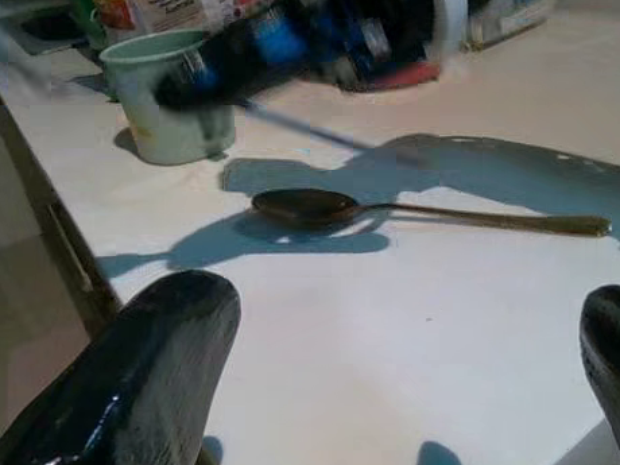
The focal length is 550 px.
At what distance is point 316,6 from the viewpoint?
0.218 meters

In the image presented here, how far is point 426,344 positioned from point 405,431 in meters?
0.044

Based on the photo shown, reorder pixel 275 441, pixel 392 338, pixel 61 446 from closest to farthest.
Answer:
1. pixel 61 446
2. pixel 275 441
3. pixel 392 338

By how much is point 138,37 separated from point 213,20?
0.064m

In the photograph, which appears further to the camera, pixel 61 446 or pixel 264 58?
pixel 264 58

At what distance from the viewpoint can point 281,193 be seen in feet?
1.082

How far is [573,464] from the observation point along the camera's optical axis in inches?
6.90

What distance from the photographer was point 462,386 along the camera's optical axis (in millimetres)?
196

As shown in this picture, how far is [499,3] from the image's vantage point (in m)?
0.222

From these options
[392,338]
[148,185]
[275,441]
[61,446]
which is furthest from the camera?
[148,185]

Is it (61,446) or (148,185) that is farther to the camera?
(148,185)

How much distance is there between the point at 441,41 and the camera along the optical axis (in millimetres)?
210

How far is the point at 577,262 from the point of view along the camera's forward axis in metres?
0.243

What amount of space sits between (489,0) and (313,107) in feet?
0.859

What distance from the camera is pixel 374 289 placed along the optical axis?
0.252m

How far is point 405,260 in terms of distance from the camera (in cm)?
26.5

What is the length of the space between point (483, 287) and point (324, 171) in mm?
157

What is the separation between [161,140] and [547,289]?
28.9cm

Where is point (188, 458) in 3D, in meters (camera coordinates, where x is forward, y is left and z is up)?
(0.084, 0.019, -0.035)

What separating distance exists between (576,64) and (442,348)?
1.199ft

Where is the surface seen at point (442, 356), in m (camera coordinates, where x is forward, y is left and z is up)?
(0.210, -0.053, -0.049)

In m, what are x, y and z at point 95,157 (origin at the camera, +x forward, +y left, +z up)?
(0.456, 0.171, 0.060)

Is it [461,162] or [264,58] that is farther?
[461,162]
